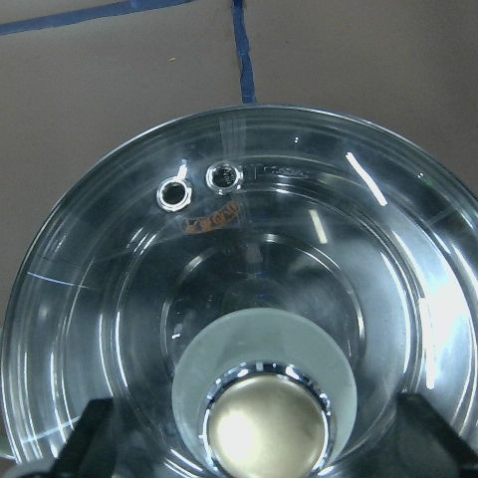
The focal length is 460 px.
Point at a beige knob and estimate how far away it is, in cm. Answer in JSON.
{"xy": [267, 427], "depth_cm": 14.6}
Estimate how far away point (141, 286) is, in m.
0.280
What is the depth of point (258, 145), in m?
0.217
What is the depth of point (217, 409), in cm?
14.8
